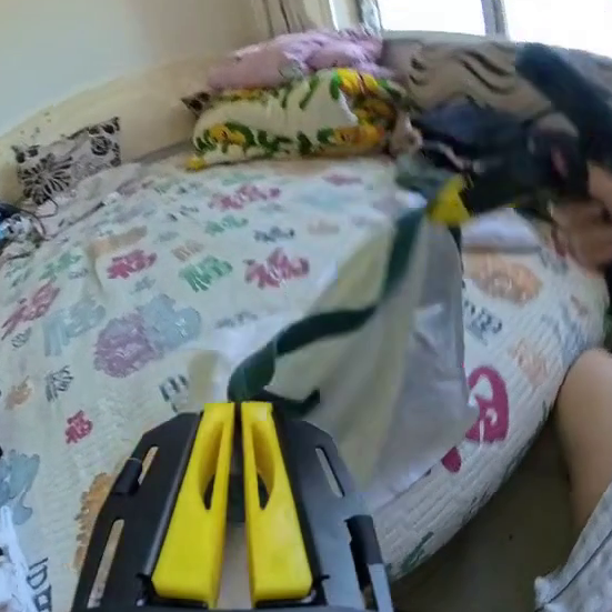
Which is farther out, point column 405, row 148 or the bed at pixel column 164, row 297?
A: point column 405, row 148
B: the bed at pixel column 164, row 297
A
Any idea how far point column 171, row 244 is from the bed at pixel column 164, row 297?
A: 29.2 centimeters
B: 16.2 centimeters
A
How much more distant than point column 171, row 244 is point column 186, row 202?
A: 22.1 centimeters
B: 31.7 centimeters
B
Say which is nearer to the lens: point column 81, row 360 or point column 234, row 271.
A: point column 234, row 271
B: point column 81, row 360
B
